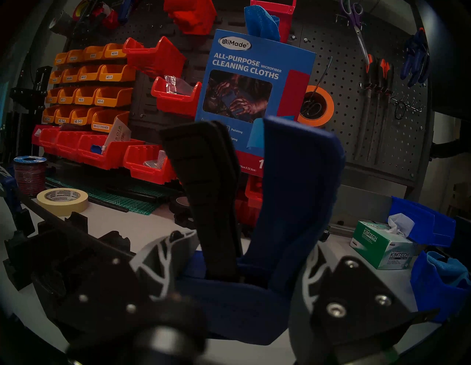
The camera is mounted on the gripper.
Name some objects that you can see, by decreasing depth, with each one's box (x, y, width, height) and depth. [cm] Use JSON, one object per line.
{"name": "orange plastic bin", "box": [94, 87, 39, 20], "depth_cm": 51.8}
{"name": "orange plastic bin", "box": [74, 86, 25, 19], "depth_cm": 51.7}
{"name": "green cutting mat", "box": [46, 177, 130, 38], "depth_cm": 44.5}
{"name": "red plastic bin", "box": [56, 131, 41, 31], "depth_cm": 43.7}
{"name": "orange tape roll", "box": [298, 85, 36, 42], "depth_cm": 42.9}
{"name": "red plastic bin", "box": [78, 135, 66, 35], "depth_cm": 41.5}
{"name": "red plastic bin", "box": [123, 145, 54, 40], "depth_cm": 40.6}
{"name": "red plastic bin", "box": [123, 36, 63, 42], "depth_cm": 40.5}
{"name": "red plastic bin", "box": [164, 0, 53, 35], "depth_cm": 38.6}
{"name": "red plastic bin", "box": [151, 77, 51, 41], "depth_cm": 37.6}
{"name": "red plastic bin", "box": [245, 175, 18, 34], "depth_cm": 35.4}
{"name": "beige masking tape roll", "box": [37, 188, 51, 29], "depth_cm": 35.2}
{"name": "red plastic bin", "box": [250, 0, 46, 43], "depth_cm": 33.0}

